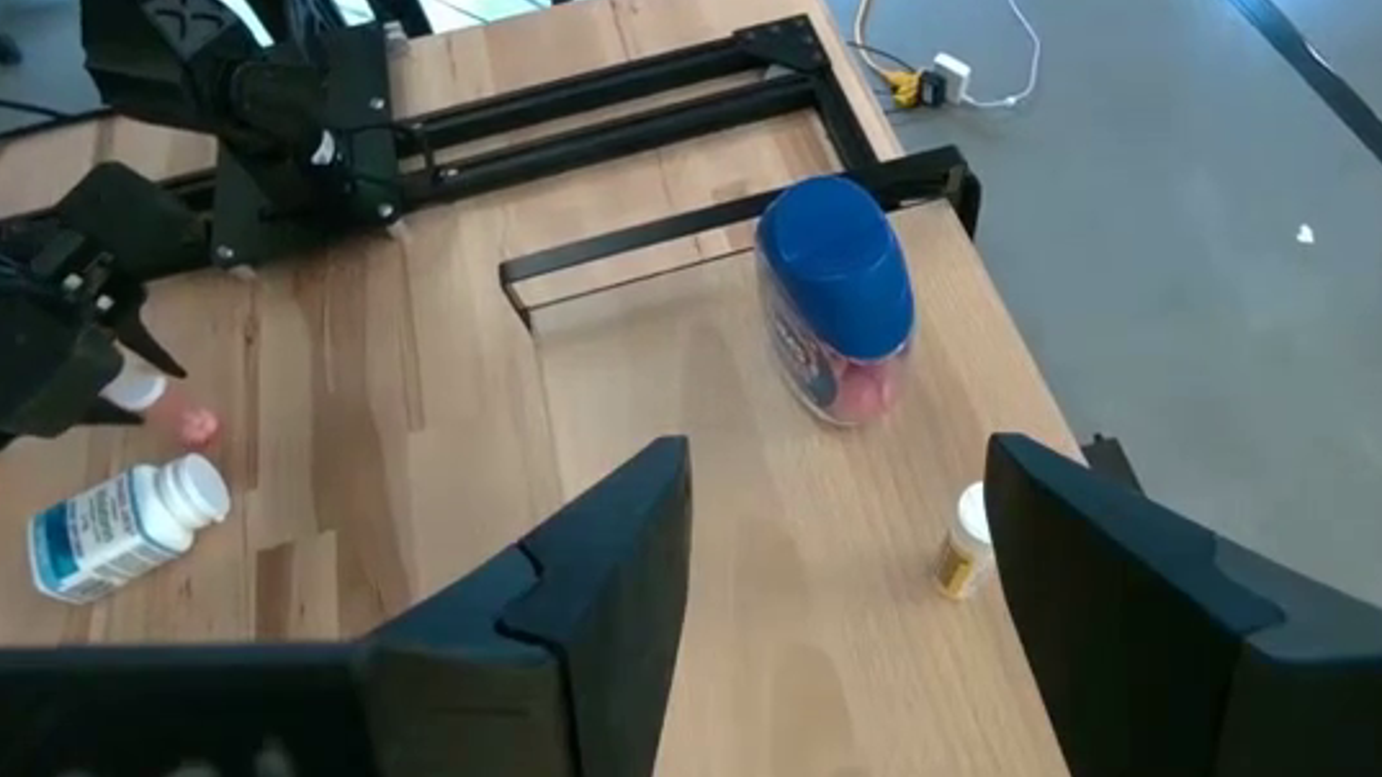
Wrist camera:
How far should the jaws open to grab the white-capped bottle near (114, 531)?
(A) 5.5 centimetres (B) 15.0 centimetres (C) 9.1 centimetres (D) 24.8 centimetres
A
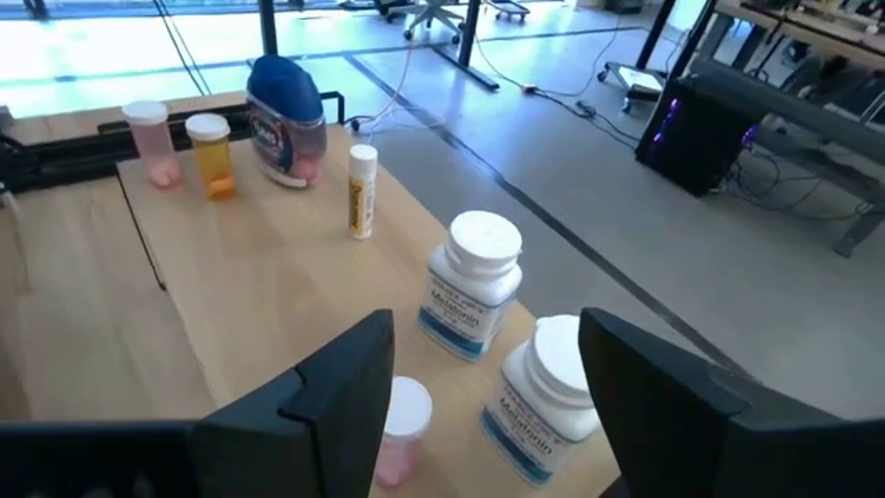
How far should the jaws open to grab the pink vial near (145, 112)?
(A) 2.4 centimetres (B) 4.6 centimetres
A
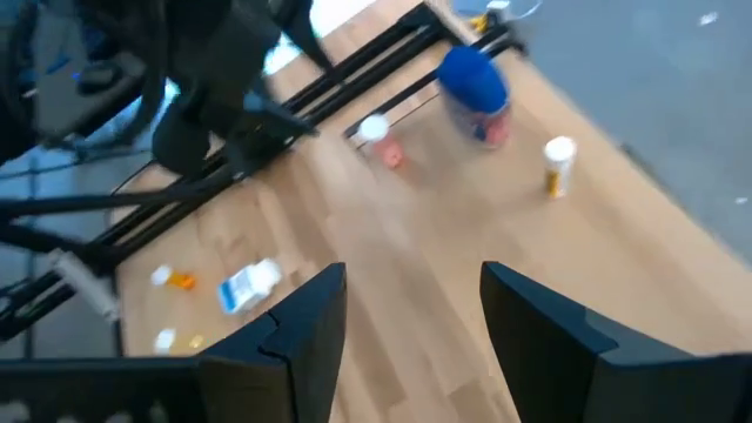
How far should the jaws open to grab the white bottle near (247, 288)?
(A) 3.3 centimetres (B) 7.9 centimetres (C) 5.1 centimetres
C
